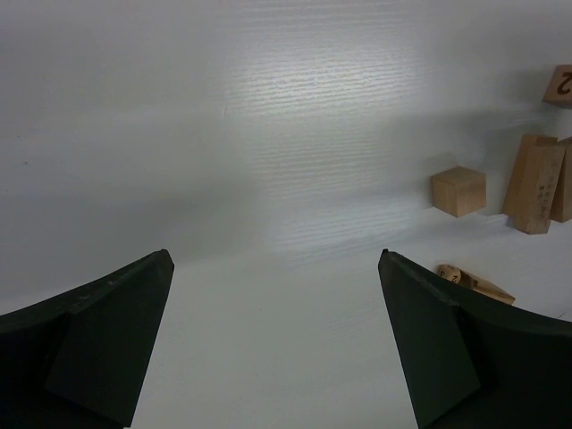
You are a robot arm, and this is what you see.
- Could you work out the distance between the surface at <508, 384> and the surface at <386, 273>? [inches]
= 3
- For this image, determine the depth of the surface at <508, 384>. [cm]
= 6
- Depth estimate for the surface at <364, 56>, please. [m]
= 0.25
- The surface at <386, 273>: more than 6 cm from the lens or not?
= Yes
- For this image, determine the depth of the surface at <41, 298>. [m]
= 0.24
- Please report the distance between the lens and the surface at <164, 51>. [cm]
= 21
